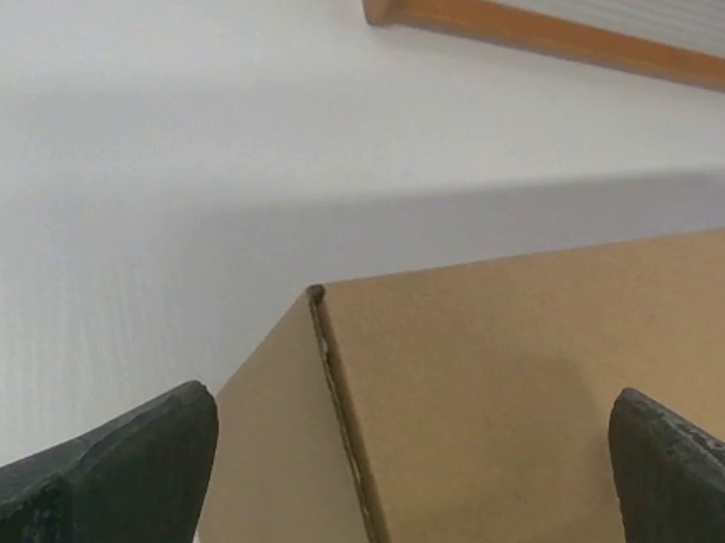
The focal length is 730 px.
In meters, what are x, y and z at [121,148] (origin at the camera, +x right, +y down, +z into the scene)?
(-0.104, -0.053, 0.334)

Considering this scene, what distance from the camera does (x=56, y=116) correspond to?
0.328m

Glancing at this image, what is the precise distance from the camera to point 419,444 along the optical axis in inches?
5.38

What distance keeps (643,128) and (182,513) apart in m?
0.429

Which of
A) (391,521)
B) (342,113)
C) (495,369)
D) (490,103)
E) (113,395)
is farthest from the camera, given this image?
(490,103)

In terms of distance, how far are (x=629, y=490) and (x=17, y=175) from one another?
277 millimetres

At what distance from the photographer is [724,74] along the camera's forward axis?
0.495 m

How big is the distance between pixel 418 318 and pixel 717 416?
0.078 metres

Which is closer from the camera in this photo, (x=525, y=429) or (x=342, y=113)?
(x=525, y=429)

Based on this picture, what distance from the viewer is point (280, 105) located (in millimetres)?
372

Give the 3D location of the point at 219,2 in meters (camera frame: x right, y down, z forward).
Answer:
(-0.070, -0.134, 0.379)

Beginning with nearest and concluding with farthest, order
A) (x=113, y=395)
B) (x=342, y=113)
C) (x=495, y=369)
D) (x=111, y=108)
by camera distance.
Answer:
(x=495, y=369), (x=113, y=395), (x=111, y=108), (x=342, y=113)

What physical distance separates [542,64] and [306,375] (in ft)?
1.184

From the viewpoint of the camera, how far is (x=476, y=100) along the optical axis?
423 millimetres

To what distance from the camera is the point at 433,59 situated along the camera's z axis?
420mm

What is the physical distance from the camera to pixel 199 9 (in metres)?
0.373

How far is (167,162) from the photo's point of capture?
0.339 meters

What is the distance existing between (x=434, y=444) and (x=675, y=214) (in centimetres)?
37.9

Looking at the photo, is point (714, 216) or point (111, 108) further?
point (714, 216)

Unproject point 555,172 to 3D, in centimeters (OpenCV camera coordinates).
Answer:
(11.6, -5.9, 42.9)

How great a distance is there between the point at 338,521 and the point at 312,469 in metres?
0.016

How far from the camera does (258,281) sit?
337 mm
